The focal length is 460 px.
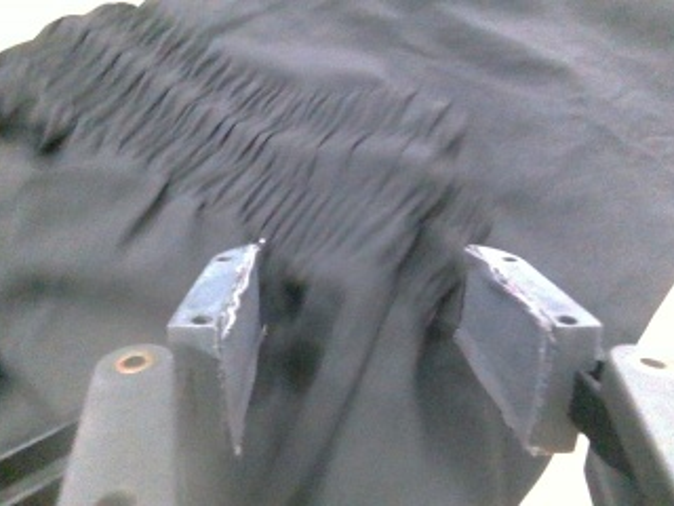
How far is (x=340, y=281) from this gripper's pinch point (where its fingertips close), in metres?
0.028

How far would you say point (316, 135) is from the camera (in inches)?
7.08

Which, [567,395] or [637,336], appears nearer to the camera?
[567,395]

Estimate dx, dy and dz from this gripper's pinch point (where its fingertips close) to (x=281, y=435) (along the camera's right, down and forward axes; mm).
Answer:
(-19, 41, 5)

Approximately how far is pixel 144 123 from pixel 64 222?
0.169 ft

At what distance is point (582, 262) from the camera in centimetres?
16.2

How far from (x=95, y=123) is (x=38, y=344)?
0.090 meters

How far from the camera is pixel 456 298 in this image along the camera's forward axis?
0.471 feet

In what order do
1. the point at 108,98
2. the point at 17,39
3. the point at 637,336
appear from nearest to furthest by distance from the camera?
the point at 637,336 → the point at 108,98 → the point at 17,39

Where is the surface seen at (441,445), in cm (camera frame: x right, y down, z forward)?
(2.5, 4.7, 11.2)

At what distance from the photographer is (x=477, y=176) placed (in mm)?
175

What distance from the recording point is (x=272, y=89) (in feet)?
0.624

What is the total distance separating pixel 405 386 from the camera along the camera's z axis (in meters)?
0.123

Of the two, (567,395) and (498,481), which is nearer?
(567,395)

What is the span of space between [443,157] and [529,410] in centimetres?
11.9

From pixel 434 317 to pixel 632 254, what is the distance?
3.05 inches

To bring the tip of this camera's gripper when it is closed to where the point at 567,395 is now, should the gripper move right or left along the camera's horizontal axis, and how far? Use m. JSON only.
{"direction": "right", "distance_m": 0.031}

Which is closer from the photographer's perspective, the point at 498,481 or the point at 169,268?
the point at 498,481

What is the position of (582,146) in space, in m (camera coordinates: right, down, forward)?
(0.096, -0.042, 0.182)

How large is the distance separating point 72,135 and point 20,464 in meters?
0.153

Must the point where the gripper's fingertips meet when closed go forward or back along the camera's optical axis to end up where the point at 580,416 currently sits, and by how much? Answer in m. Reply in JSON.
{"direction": "back", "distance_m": 0.043}

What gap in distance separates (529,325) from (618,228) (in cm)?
11.5

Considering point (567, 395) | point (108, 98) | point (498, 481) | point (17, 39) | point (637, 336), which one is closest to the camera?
point (567, 395)

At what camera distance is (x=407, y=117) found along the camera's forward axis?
0.613ft

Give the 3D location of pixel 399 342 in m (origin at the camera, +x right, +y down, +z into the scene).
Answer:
(0.018, 0.026, 0.133)

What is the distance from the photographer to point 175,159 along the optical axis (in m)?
0.173

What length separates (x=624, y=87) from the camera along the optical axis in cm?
19.4
